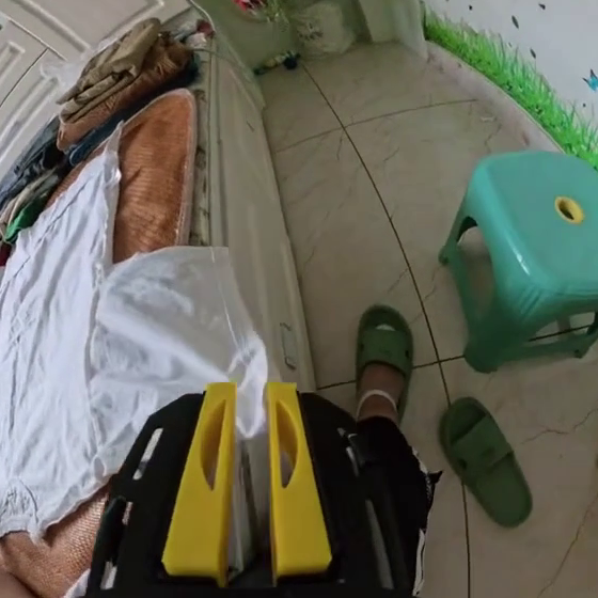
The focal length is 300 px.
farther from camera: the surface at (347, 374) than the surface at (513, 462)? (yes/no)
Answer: yes
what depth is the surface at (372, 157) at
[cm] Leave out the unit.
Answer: 90.6
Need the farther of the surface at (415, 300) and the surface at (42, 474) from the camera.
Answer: surface at (415, 300)
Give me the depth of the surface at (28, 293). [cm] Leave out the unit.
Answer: 41.0
